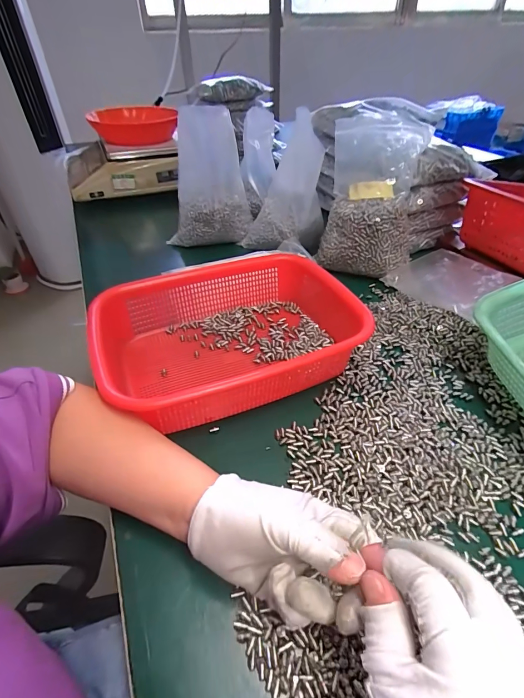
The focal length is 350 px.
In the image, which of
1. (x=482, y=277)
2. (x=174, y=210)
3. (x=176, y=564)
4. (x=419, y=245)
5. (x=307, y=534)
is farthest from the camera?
(x=174, y=210)

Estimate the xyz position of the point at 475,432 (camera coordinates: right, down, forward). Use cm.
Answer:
(21.4, 8.3, 35.1)

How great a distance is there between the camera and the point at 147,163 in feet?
2.808

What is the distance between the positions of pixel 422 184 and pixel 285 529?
56.8cm

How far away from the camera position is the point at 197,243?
0.673 metres

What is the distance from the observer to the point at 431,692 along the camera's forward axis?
141 mm

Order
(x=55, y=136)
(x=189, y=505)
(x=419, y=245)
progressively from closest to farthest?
(x=189, y=505), (x=419, y=245), (x=55, y=136)

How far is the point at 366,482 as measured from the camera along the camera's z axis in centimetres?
31.0

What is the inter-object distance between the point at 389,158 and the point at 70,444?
522mm

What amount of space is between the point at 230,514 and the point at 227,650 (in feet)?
0.303

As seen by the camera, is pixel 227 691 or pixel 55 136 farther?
pixel 55 136

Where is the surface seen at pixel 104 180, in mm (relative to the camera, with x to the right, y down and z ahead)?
(-379, -405, 841)

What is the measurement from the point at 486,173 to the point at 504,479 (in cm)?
53.4

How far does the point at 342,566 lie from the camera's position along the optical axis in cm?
19.6

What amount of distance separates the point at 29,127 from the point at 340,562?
258.1 cm

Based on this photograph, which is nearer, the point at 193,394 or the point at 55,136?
the point at 193,394

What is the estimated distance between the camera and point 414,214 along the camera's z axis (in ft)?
1.943

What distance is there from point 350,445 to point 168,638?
20.8 centimetres

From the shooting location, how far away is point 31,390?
0.285 metres

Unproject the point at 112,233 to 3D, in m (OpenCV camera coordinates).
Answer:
(-0.397, -0.306, 0.928)

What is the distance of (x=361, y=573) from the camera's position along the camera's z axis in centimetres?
19.3

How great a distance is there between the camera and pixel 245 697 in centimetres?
21.3
